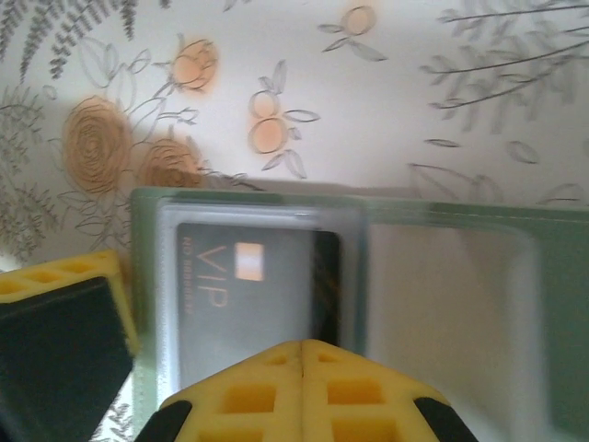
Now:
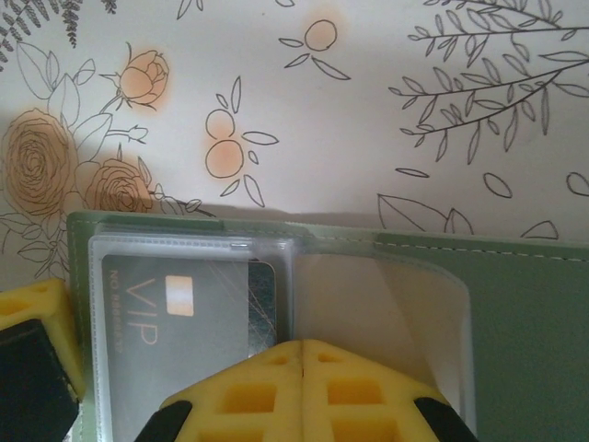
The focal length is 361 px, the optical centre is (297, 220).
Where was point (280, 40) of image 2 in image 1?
[320, 26]
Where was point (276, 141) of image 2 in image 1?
[317, 118]
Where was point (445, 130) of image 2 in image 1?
[473, 103]
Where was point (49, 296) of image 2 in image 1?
[109, 260]
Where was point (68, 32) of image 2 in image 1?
[126, 27]
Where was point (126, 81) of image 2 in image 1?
[178, 68]
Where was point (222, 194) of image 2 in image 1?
[264, 168]
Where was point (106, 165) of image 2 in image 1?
[158, 145]
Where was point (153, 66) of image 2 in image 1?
[203, 54]
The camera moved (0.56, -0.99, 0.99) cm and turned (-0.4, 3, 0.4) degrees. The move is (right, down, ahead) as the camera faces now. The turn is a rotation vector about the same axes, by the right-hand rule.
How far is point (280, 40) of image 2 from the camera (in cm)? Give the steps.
Same point in image 1: (320, 26)
Lens distortion: small
Corrected for the turn = (320, 26) rotated by (0.4, -3, -0.4) degrees = (300, 23)
Shift in x = 300 - 280 = 20 px
Pixels from centre = 300 - 297 = 3 px
Depth = (focal length · move right - pixels from centre · move ahead) / shift = (361 · 0.56 - 3 · 0.99) / 20 = (202.16 - 2.97) / 20 = 199.19 / 20 = 10.0 cm
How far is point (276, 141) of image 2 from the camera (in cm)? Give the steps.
Same point in image 1: (317, 118)
Lens distortion: small
Corrected for the turn = (317, 118) rotated by (0.4, -3, -0.4) degrees = (297, 115)
Shift in y = 115 - 141 = -26 px
Pixels from centre = 115 - 220 = -105 px
Depth = (focal length · move down - pixels from centre · move ahead) / shift = (361 · (-0.99) - (-105) · 0.99) / (-26) = (-357.39 - (-103.95)) / (-26) = -253.44 / (-26) = 9.7 cm
